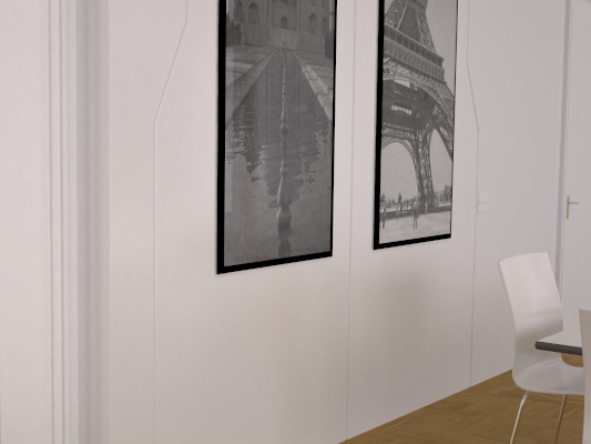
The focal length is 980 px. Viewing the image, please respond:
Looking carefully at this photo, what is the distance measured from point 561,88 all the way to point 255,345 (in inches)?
150

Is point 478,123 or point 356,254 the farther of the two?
point 478,123

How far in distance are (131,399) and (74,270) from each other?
492mm

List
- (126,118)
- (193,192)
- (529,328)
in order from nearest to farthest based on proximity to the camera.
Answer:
(126,118) → (193,192) → (529,328)

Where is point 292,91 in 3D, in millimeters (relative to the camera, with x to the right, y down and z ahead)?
(-15, -536, 4055)

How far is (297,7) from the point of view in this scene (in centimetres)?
405

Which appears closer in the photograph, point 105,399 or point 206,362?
point 105,399

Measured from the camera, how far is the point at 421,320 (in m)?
5.12

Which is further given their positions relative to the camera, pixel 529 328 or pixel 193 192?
pixel 529 328

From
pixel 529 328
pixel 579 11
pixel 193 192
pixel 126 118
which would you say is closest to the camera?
pixel 126 118

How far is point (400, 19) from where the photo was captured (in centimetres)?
472

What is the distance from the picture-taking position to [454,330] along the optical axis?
17.8 feet

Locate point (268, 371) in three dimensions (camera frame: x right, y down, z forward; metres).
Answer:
(-0.11, 0.62, 4.07)

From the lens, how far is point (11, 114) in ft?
10.3

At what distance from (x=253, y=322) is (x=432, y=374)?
1.63m

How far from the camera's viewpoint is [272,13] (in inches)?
154

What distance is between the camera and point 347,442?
456cm

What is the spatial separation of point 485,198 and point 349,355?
1536 mm

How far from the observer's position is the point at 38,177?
324 cm

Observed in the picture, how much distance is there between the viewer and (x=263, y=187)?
394 cm

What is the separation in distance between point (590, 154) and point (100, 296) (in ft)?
16.4

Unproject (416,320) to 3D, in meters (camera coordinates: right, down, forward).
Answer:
(0.62, 0.50, 5.07)

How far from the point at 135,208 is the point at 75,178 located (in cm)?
23
